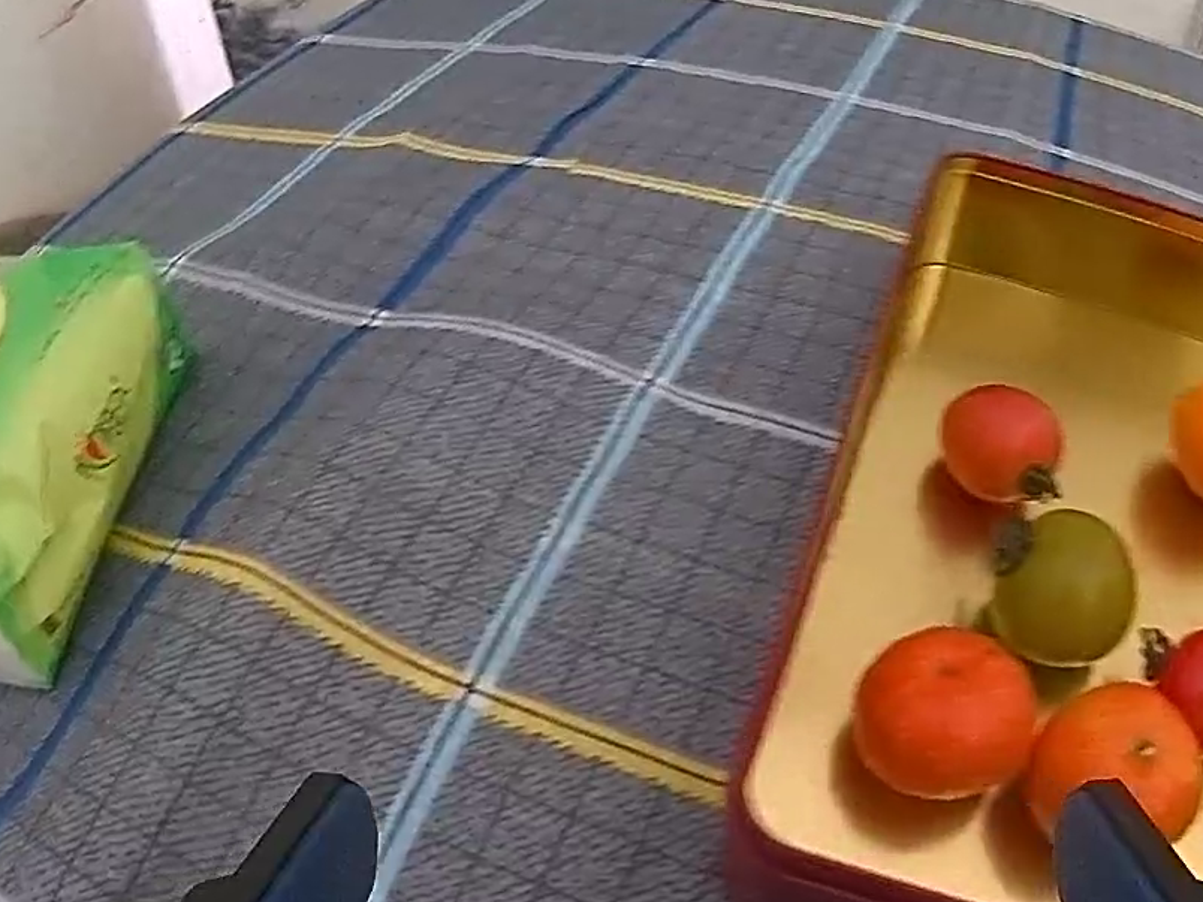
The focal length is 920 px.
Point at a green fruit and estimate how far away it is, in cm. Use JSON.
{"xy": [1061, 599], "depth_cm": 19.8}
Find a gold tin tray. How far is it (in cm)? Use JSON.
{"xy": [1085, 295], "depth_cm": 30.1}
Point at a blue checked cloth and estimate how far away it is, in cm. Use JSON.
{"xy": [537, 261], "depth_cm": 31.4}
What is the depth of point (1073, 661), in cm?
20.4
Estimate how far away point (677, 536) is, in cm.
24.3
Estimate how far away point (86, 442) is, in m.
0.214
